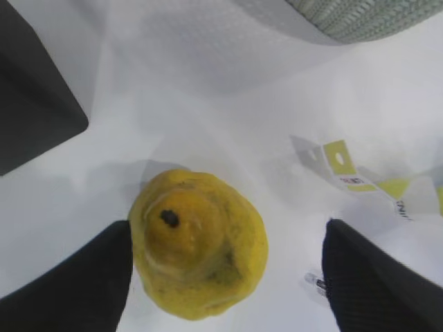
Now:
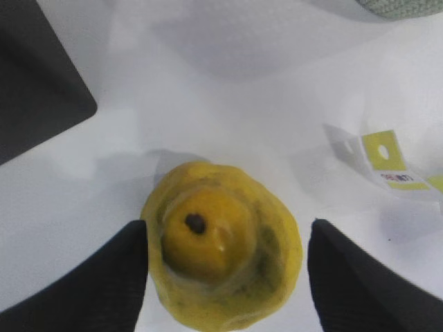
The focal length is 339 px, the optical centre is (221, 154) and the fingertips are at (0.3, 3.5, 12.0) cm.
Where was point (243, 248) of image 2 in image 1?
[212, 240]
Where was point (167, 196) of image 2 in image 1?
[150, 198]
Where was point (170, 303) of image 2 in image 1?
[153, 291]
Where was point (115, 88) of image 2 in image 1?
[105, 106]
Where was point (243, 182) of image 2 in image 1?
[216, 186]
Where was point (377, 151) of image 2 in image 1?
[335, 158]
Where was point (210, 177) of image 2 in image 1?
[187, 182]
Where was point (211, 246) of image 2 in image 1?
[184, 237]
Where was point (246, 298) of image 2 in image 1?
[217, 284]
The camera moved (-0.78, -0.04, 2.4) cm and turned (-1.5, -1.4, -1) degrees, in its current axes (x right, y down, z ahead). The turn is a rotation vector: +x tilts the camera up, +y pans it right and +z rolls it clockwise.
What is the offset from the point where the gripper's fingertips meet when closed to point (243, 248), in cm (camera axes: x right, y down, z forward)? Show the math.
In image 1: (212, 240)
Lens distortion: small
Corrected for the turn = (212, 240) rotated by (1.5, 1.4, 1) degrees = (219, 230)
Parallax in x = 219 - 243 = -24 px
Pixels from centre = 219 - 221 = -2 px
Depth = (focal length * move right - pixels from centre * move ahead) / parallax = (339 * (-0.78) - (-2) * 2.4) / (-24) = (-264.42 - (-4.8)) / (-24) = -259.62 / (-24) = 10.8 cm
Right of the camera = (x - centre x) * depth / focal length = (243 - 221) * 10.8 / 339 = 0.7 cm
Down from the camera = (y - centre y) * depth / focal length = (248 - 154) * 10.8 / 339 = 3.0 cm
Offset = (right, down, depth) - fingertips = (0.7, 3.0, 10.8) - (0.3, 3.5, 12.0) = (0.4, -0.5, -1.2) cm
Between the fingers? yes
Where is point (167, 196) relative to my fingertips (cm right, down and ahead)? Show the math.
In image 1: (150, 198)
Lens distortion: small
Corrected for the turn = (150, 198) rotated by (1.5, 1.4, 1) degrees = (158, 188)
Parallax in x = 158 - 167 = -9 px, too small to triangulate
Depth ≈ 13.1 cm
Right of the camera = (x - centre x) * depth / focal length = (167 - 221) * 13.1 / 339 = -2.1 cm
Down from the camera = (y - centre y) * depth / focal length = (196 - 154) * 13.1 / 339 = 1.6 cm
Offset = (right, down, depth) - fingertips = (-2.1, 1.6, 13.1) - (0.3, 3.5, 12.0) = (-2.4, -1.9, 1.1) cm
Between the fingers? no
